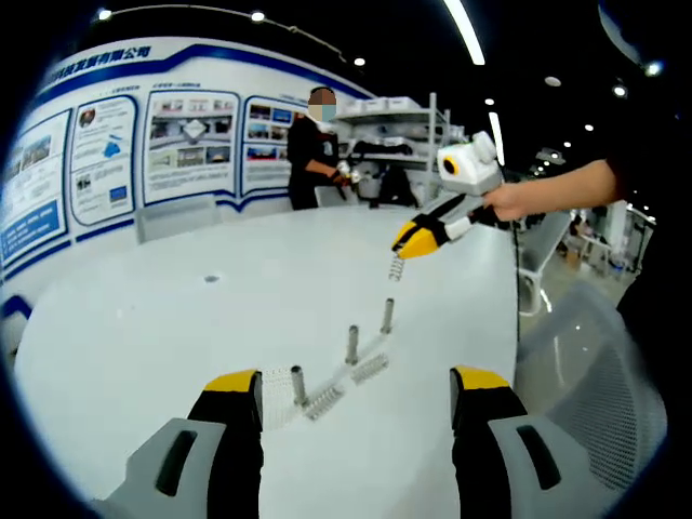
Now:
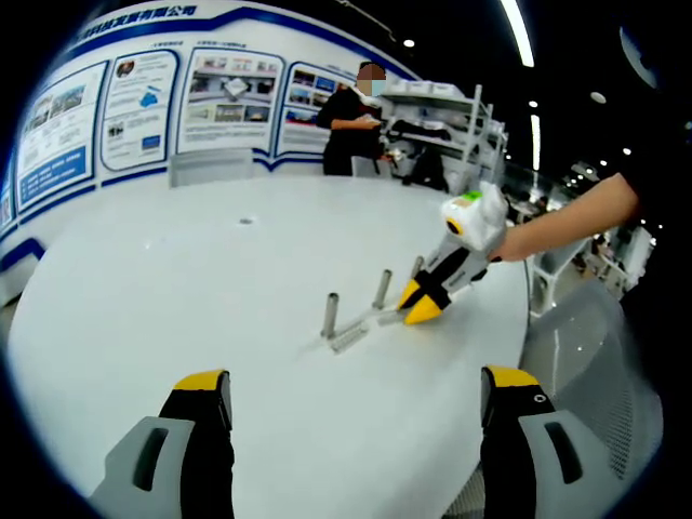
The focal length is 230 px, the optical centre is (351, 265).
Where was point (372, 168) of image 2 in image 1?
[337, 195]
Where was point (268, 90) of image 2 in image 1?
[226, 128]
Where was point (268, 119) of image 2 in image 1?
[230, 158]
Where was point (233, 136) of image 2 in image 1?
[197, 180]
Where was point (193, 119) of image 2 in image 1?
[156, 166]
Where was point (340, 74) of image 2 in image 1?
[295, 103]
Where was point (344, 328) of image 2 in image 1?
[318, 391]
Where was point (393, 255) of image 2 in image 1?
[364, 295]
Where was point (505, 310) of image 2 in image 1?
[492, 331]
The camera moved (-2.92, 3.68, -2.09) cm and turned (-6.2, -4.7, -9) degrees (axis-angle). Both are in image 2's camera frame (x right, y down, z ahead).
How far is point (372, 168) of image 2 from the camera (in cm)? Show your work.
Same point in image 1: (337, 195)
Lens distortion: too large to triangulate
Depth ≈ 159.3 cm
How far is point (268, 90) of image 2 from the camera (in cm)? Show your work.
Same point in image 1: (226, 128)
Lens distortion: too large to triangulate
Depth ≈ 164.4 cm
